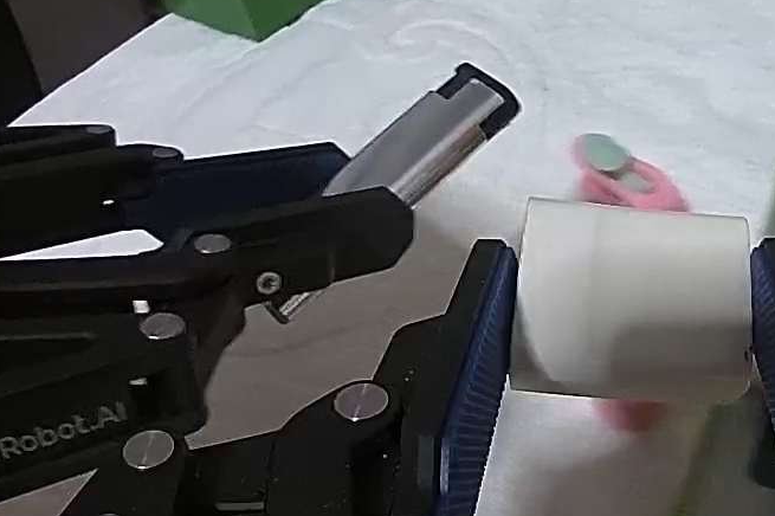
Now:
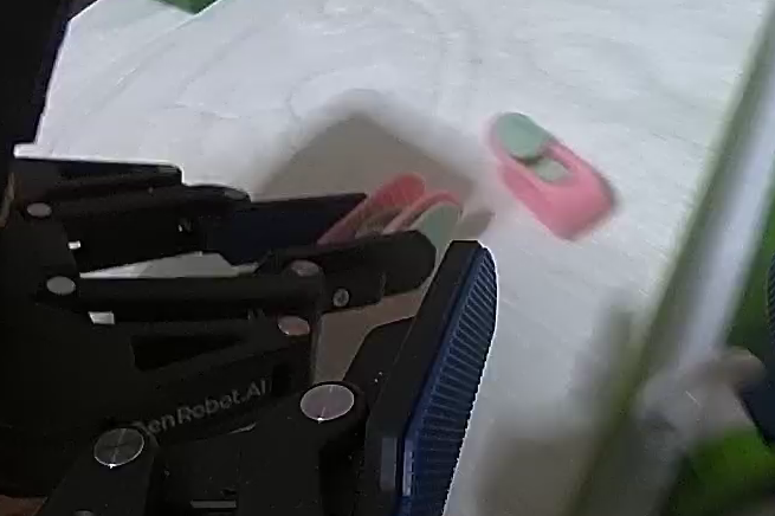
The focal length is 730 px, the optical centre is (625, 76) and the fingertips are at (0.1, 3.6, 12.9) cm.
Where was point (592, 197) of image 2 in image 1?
[670, 205]
